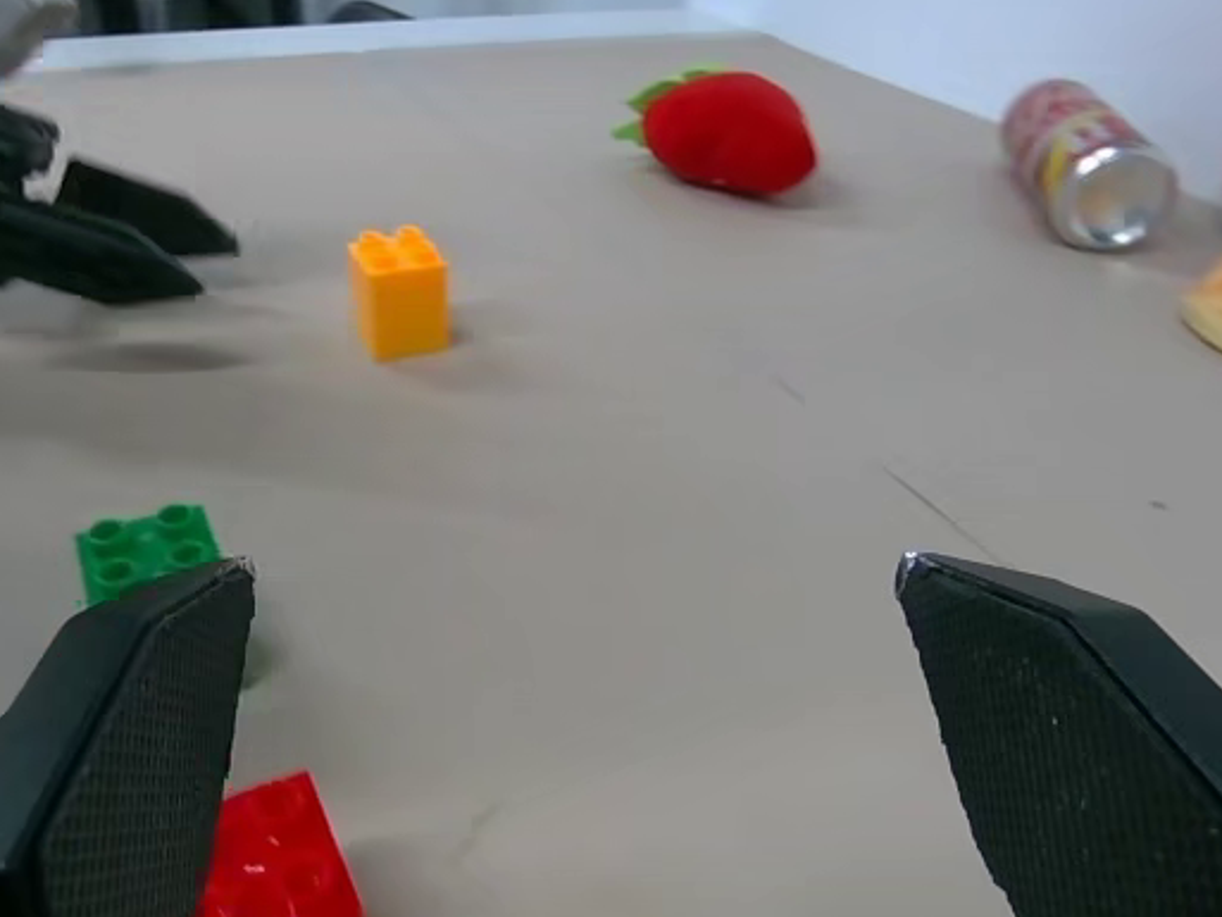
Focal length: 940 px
Operator: Depth to the orange-yellow cube at pixel (396, 270), please.
Robot: 34.1 cm
Operator: Give me the width of the orange-yellow cube at pixel (396, 270), please.
Robot: 3.6 cm
Operator: How far back from the lens is the green cube at pixel (122, 556)?
Robot: 21.1 cm
